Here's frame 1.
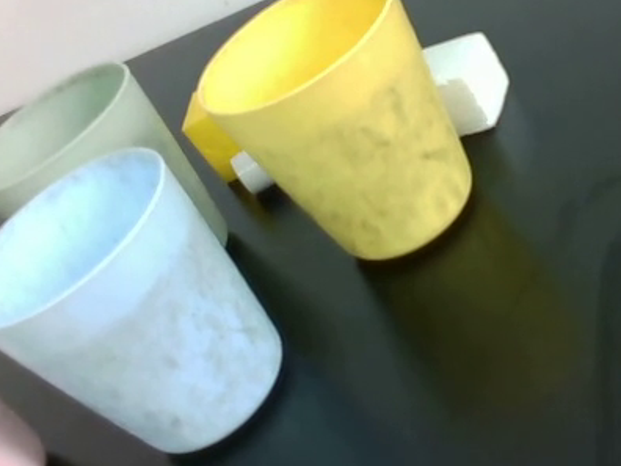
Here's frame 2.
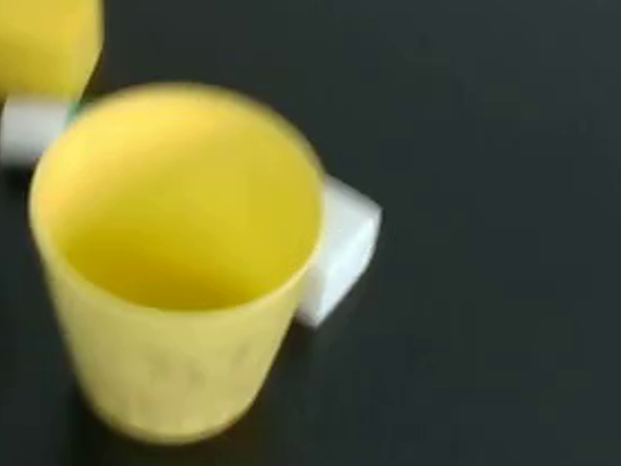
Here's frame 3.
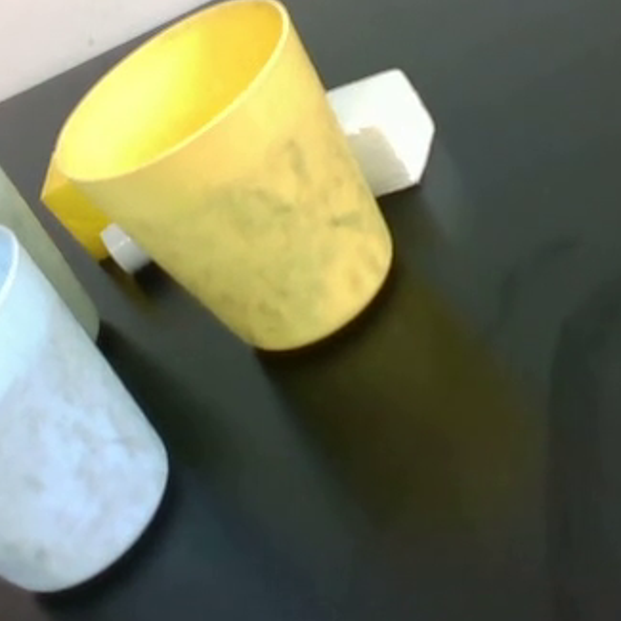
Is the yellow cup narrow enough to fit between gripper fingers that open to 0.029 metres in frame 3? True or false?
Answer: false
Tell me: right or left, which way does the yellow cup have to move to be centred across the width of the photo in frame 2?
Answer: right
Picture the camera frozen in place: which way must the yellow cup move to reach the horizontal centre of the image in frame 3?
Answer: right
